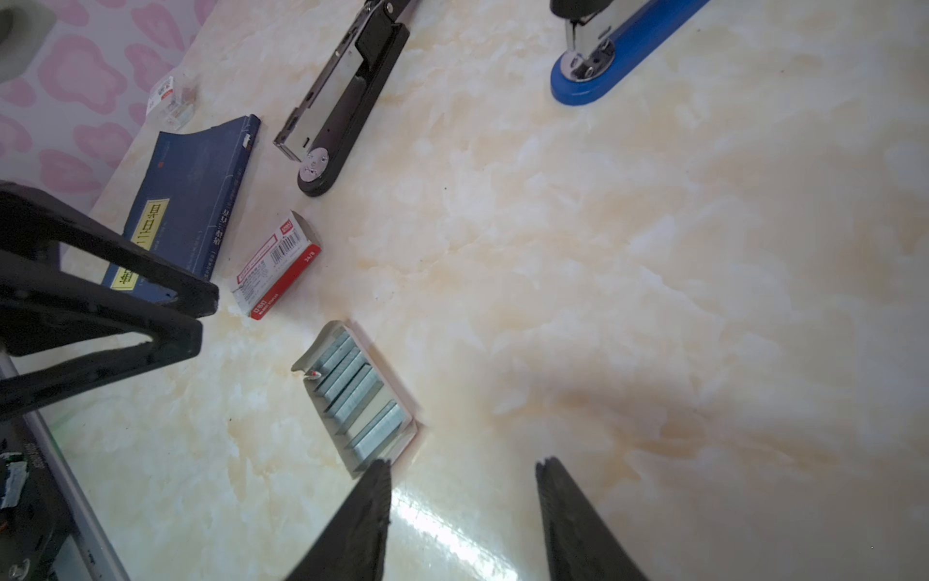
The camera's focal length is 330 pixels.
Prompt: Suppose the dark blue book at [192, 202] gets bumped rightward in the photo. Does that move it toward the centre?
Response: yes

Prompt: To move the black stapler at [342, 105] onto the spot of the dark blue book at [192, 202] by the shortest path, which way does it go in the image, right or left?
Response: left

